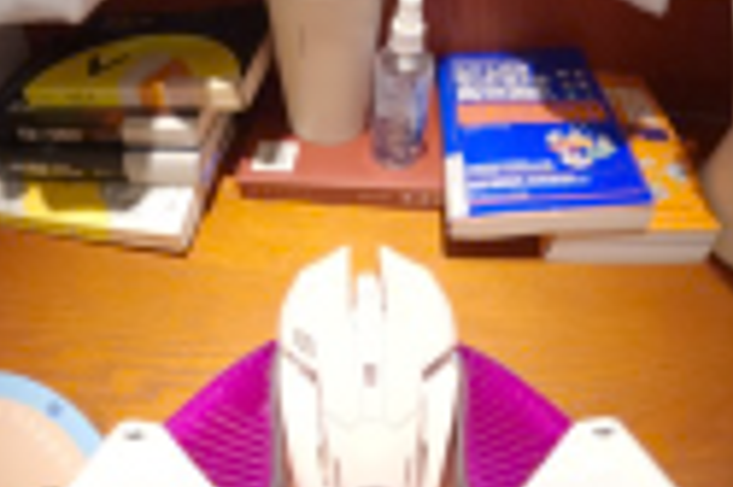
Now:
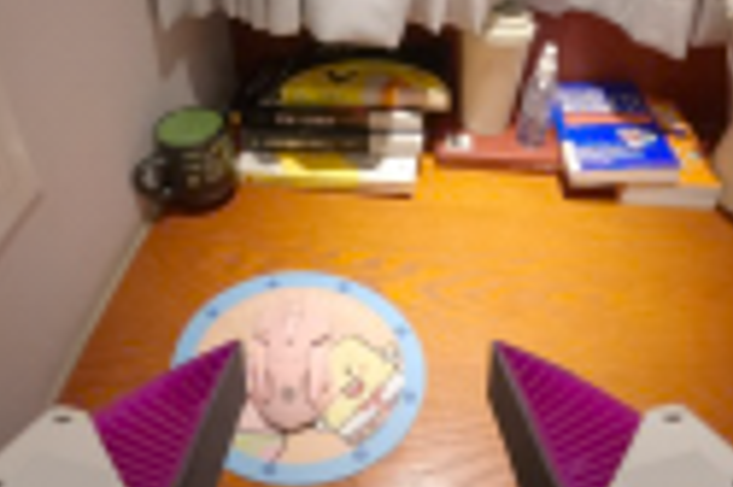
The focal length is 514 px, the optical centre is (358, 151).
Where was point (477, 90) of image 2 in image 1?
[300, 74]
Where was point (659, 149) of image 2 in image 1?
[617, 168]
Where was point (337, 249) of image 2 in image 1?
[62, 340]
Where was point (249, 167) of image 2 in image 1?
out of view
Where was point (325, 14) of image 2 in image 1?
out of view
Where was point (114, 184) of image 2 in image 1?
out of view
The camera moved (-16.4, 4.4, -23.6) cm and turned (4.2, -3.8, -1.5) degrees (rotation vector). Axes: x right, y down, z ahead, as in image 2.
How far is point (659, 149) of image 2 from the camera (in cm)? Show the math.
In image 1: (617, 168)
Lens distortion: too large to triangulate
Estimated depth ≈ 55.8 cm
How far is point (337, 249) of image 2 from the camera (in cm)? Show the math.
In image 1: (62, 340)
Lens distortion: too large to triangulate
Estimated depth ≈ 52.8 cm
